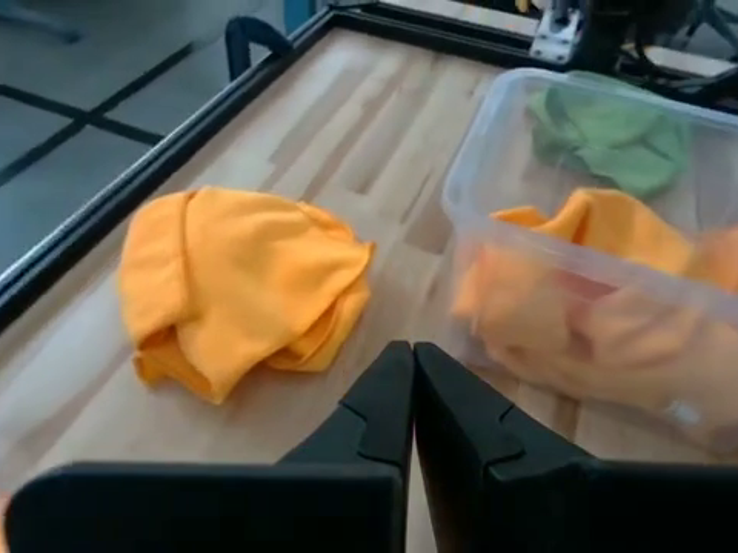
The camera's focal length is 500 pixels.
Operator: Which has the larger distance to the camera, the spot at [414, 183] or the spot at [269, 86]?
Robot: The spot at [269, 86]
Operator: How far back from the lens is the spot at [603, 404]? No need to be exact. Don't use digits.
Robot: Three hundred forty-six millimetres
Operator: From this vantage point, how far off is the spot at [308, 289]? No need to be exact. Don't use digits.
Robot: Three hundred seventy-nine millimetres
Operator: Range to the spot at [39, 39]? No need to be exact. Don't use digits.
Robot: Two thousand four hundred seventy-two millimetres
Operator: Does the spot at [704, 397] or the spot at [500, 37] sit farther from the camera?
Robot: The spot at [500, 37]
